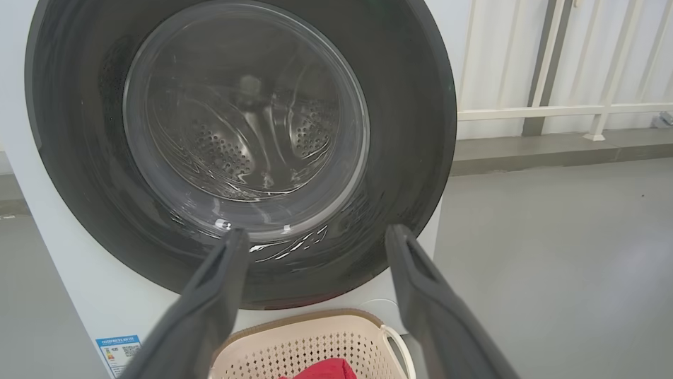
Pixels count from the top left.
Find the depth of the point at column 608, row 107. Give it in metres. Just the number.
1.71

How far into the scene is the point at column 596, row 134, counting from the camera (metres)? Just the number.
1.75

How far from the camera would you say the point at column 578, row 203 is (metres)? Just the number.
1.29

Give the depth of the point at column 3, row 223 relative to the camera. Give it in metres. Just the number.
1.22

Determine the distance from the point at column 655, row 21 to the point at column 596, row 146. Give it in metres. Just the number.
0.66

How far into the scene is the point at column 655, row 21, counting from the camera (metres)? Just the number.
1.63

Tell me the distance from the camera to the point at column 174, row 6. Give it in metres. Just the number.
0.37

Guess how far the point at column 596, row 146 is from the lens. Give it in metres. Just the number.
1.67

